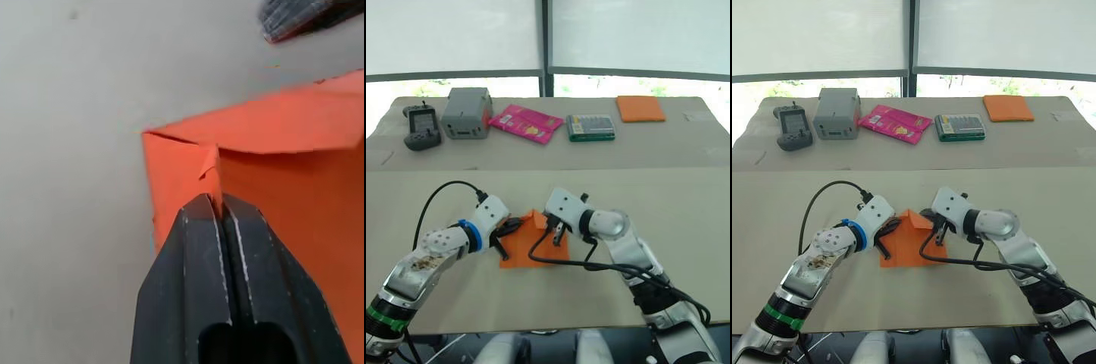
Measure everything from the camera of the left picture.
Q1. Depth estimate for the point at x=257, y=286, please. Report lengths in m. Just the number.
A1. 0.063

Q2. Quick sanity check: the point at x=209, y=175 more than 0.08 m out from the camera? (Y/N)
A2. Y

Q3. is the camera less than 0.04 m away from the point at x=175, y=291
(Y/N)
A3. N

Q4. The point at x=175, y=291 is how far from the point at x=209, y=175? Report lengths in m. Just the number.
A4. 0.044

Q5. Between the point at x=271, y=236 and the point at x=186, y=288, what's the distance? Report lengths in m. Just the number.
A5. 0.020

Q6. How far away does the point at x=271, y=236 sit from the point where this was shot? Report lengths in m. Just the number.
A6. 0.072

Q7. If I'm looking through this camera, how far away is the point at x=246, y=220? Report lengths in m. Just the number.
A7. 0.075

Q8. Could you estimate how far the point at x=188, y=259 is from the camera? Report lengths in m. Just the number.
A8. 0.067

